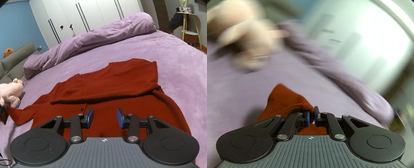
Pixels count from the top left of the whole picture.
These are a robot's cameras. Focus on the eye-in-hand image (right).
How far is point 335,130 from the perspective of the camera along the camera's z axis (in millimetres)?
69

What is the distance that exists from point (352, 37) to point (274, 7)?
1.641 metres

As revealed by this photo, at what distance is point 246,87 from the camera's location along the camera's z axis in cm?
26.9

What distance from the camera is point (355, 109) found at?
0.671 metres

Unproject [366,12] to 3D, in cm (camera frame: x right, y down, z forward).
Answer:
(126.9, -165.4, 143.8)

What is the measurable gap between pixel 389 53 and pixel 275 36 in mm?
2311

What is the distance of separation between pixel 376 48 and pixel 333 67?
162.3cm

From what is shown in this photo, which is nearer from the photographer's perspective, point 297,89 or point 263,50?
point 263,50

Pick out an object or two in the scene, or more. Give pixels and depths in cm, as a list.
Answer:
- cuff (287, 102): 15.8 cm

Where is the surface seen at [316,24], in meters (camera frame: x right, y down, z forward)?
(0.139, -1.428, 1.911)

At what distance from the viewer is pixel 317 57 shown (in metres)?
0.820

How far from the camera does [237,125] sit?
0.551 feet

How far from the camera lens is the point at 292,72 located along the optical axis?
541 mm

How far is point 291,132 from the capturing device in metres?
0.066

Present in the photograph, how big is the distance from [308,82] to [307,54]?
35.6 centimetres

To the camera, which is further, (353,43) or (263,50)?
(353,43)

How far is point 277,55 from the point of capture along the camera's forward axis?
0.591m
